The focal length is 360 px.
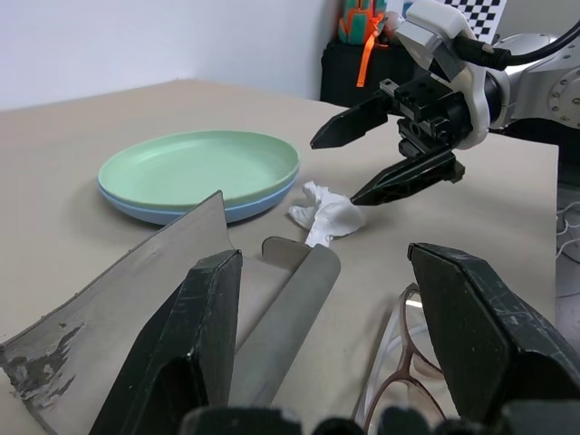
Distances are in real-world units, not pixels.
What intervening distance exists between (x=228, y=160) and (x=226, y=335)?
32.8cm

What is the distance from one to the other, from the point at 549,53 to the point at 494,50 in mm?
43

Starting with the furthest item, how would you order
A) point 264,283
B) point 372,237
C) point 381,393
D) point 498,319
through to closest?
point 372,237 → point 264,283 → point 381,393 → point 498,319

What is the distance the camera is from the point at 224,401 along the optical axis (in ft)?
0.251

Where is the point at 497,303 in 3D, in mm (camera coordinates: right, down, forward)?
(39, 16, 67)

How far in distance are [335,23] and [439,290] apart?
1.398 m

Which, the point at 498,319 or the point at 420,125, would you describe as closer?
the point at 498,319

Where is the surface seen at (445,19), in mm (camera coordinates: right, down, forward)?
(92, -120, 211)

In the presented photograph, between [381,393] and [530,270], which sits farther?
[530,270]

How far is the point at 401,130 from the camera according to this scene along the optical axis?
0.991ft

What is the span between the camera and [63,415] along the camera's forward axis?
5.53 inches

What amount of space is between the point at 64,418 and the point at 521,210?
1.227ft

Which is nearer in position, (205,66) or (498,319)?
(498,319)

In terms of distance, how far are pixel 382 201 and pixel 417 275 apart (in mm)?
156

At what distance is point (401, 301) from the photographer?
0.712 ft

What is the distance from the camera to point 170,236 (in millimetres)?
183

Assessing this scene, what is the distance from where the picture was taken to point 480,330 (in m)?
0.067

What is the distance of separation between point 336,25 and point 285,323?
1341 millimetres

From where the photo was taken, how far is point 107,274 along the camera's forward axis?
0.147 m

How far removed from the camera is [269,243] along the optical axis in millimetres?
237

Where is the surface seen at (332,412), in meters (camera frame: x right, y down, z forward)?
(0.019, 0.090, 0.166)

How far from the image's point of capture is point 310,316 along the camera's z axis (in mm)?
192

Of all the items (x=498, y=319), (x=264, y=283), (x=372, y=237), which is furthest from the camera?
(x=372, y=237)
